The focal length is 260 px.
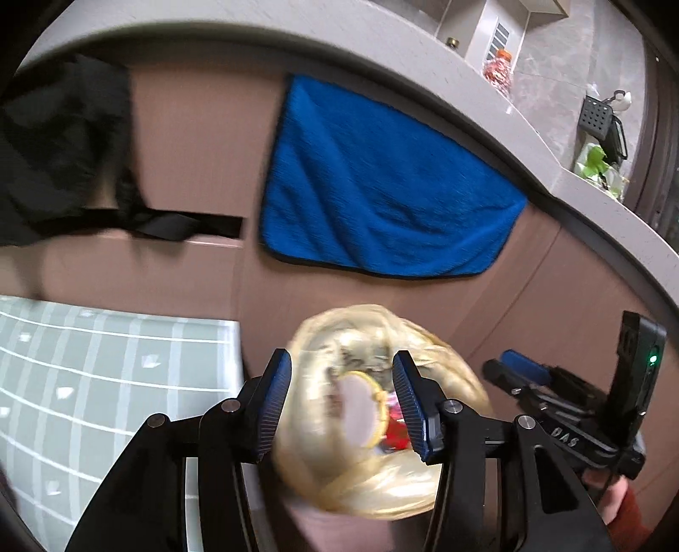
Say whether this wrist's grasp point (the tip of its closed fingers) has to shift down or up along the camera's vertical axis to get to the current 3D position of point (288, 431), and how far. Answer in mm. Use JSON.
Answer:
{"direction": "down", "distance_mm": 87}

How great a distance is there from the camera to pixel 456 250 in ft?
1.026

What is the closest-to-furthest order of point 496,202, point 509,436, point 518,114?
point 509,436, point 518,114, point 496,202

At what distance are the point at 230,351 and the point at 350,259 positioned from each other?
15.5cm

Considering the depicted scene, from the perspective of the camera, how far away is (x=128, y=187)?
0.465ft

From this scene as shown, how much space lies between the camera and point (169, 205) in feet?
0.596

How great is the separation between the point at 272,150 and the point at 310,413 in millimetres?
227

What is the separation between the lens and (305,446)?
19.2cm

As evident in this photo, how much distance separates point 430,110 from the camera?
0.639ft

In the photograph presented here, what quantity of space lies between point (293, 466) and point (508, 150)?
38.4 cm

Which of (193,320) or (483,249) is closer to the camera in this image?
(193,320)

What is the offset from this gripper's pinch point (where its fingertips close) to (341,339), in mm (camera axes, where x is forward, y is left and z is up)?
(176, -2, -28)

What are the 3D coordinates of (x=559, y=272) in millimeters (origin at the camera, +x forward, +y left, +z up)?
(298, -340, 22)

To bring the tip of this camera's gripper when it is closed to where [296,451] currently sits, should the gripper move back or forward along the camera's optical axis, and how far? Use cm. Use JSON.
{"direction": "forward", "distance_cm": 5.2}

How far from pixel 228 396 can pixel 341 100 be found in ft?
0.877

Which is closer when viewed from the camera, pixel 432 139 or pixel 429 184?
pixel 432 139

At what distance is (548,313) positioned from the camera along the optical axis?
1.025 ft

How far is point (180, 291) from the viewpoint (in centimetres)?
23.5

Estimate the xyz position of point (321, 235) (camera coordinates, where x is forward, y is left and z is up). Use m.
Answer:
(0.240, 0.017, 0.047)

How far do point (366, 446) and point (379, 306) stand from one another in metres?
0.187

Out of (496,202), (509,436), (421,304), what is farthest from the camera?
(421,304)

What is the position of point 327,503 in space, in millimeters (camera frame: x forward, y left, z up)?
(158, 10, -176)

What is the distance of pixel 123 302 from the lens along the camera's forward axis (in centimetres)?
21.3

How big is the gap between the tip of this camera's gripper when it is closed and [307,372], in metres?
0.136

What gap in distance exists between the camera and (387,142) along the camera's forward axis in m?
0.201

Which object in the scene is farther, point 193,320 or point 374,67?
point 193,320

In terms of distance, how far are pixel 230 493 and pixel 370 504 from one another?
0.193 meters
